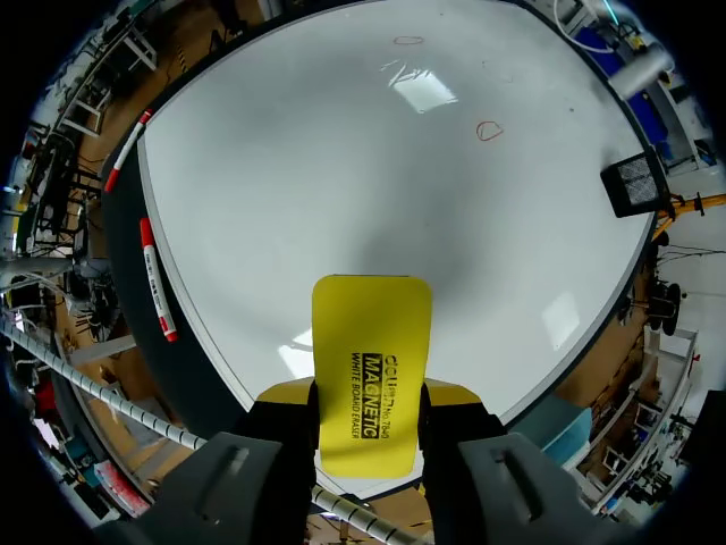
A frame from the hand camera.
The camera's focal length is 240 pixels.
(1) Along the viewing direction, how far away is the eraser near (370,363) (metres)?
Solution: 0.089 metres
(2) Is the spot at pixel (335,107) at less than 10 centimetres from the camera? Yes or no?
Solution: no
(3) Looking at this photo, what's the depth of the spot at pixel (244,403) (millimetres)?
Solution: 188 millimetres
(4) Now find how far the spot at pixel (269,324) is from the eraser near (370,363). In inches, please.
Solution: 5.1 inches
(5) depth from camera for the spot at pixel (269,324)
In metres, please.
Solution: 0.187 metres
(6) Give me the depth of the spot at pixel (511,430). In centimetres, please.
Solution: 19.8 centimetres
